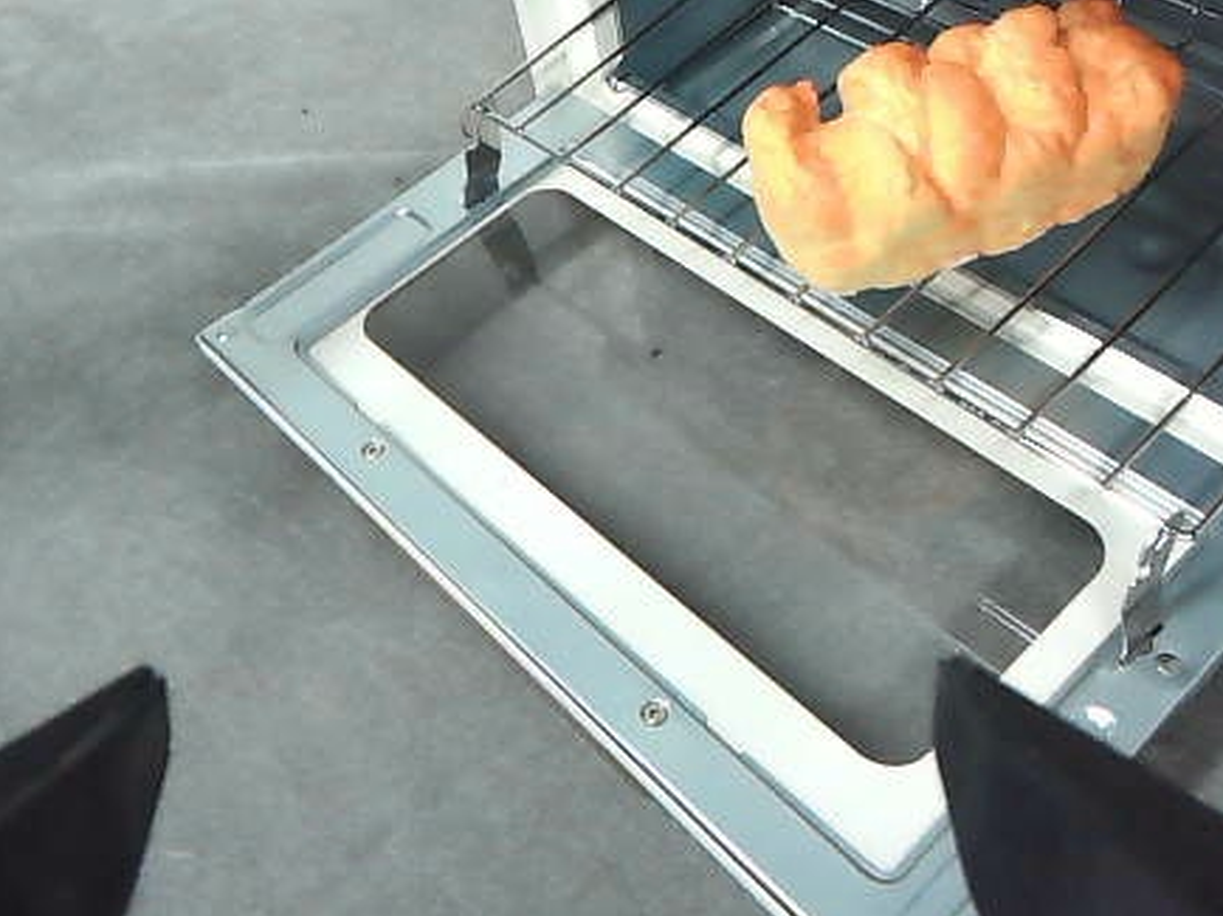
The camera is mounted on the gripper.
### For the oven at (725, 494) to reach the bread at (973, 142), which vertical direction in the image does it need to move?
up

### From the camera's view, to reach the bread at (973, 142), which way must the oven at (725, 494) travel horizontally?
right

### Considering the gripper fingers open to 14cm, is the bread at (973, 142) narrow enough to fit between them? Write 1 for yes and 0 for no.
1

